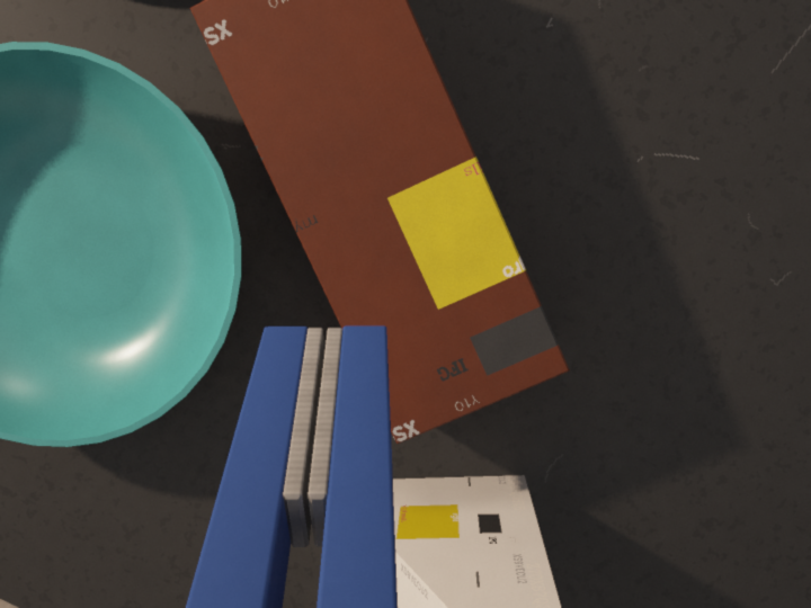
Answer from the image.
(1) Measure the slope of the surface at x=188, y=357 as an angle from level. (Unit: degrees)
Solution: 52
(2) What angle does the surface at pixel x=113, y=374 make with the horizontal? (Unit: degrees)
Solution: 36
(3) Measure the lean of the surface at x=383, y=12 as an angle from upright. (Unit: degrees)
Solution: 90
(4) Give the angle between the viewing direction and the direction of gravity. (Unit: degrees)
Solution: 9
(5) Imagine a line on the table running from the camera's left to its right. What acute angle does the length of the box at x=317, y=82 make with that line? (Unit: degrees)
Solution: 65
